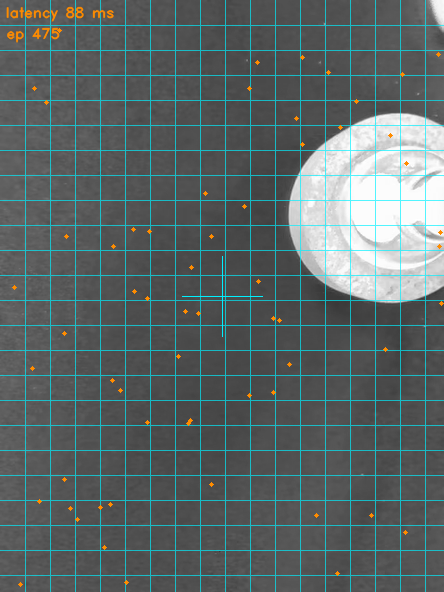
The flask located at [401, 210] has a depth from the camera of 21.4 centimetres.
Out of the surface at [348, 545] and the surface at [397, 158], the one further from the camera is the surface at [348, 545].
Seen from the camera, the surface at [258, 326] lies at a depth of 26.5 centimetres.
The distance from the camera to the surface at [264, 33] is 25.0 centimetres.
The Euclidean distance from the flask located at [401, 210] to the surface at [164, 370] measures 12.6 centimetres.
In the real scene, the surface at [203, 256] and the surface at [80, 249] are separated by 5.6 centimetres, point to point.
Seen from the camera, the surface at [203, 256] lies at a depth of 25.8 centimetres.
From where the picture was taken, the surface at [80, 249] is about 25.2 centimetres away.
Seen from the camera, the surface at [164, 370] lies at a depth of 26.2 centimetres.
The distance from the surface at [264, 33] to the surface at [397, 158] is 8.3 centimetres.
